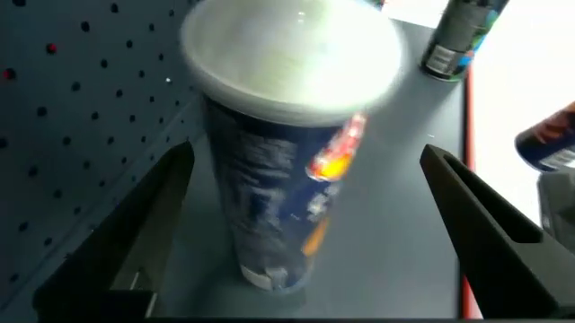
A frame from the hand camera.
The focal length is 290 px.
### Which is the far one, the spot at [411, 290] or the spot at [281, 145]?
spot at [411, 290]

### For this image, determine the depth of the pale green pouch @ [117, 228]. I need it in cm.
Can't see any pale green pouch.

